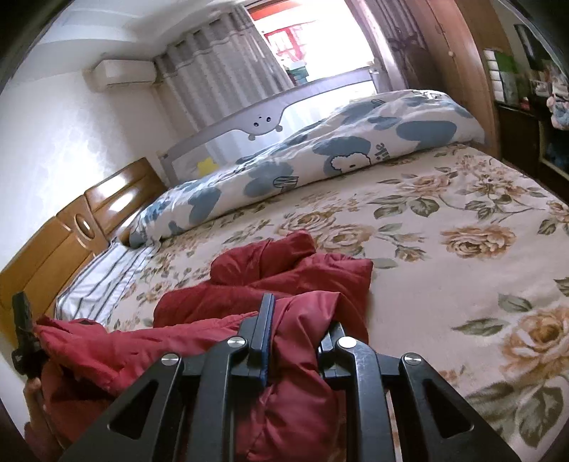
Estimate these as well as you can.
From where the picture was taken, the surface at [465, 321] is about 223 millimetres away.
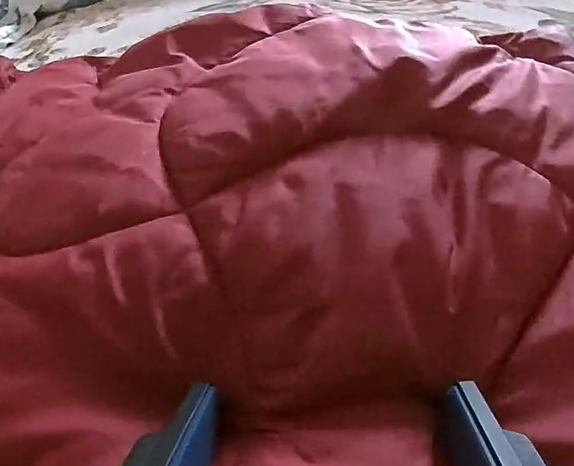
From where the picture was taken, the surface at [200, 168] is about 147 millimetres away.
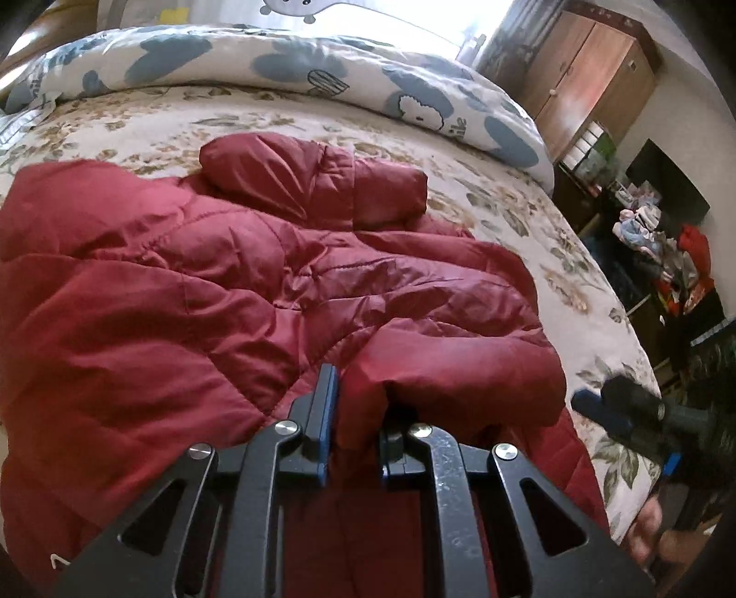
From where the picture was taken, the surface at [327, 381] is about 94 millimetres away.
